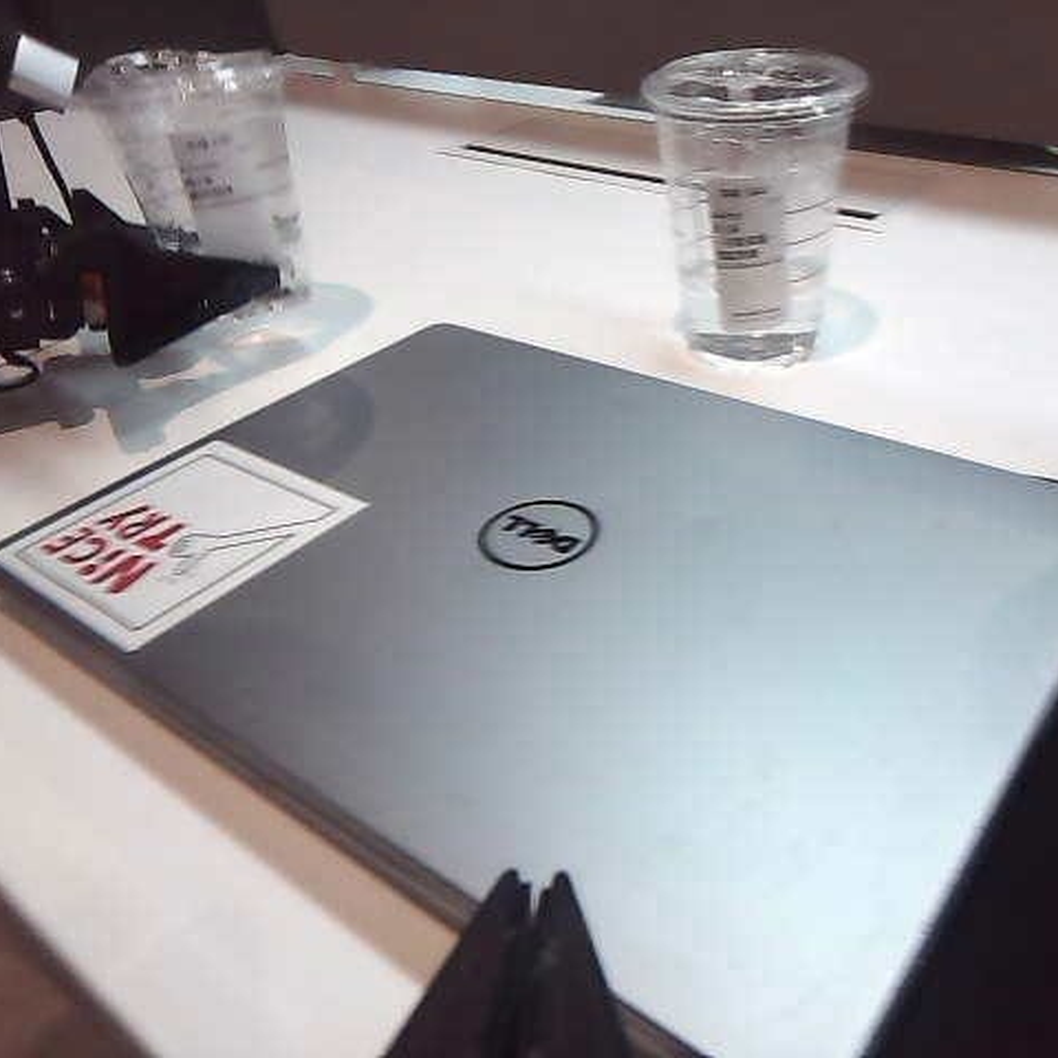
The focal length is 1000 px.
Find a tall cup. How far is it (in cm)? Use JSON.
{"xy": [750, 122], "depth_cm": 39.7}
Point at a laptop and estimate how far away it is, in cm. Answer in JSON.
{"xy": [505, 605], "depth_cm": 30.1}
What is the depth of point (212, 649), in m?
0.294
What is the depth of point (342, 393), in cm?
42.2
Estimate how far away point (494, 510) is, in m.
0.344
